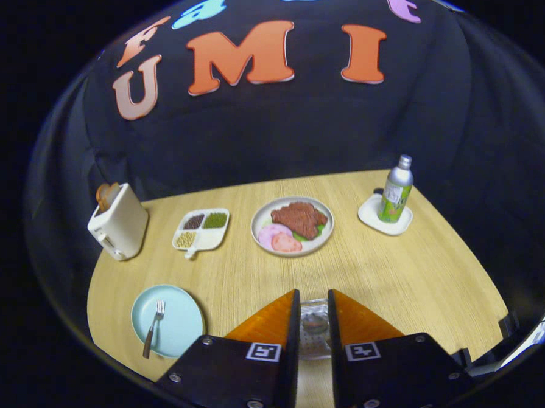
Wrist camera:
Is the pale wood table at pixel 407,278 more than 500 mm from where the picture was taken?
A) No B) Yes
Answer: A)
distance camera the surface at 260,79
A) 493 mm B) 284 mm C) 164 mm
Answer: A)
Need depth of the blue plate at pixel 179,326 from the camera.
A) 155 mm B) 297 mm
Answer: B)
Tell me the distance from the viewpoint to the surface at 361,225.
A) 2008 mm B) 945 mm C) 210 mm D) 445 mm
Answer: D)
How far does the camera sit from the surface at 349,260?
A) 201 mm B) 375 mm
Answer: B)
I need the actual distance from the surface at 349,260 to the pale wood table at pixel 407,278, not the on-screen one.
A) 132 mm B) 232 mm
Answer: A)
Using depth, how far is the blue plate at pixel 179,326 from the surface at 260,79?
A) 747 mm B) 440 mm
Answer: A)
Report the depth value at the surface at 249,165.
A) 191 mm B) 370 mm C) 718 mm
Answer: C)
